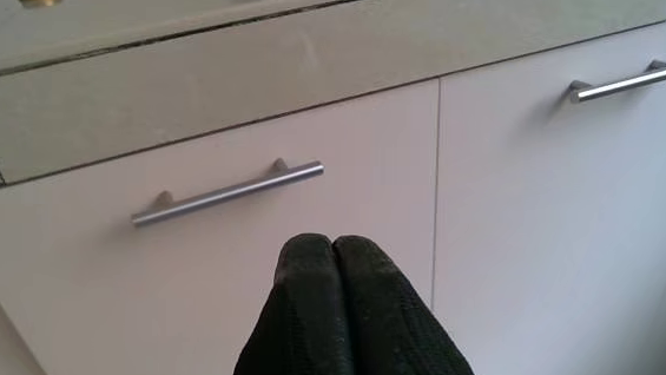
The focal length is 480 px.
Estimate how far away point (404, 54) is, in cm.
36.4
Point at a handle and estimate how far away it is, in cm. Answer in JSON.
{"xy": [282, 175], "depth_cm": 36.1}
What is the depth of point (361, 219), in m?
0.442
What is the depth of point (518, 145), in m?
0.460
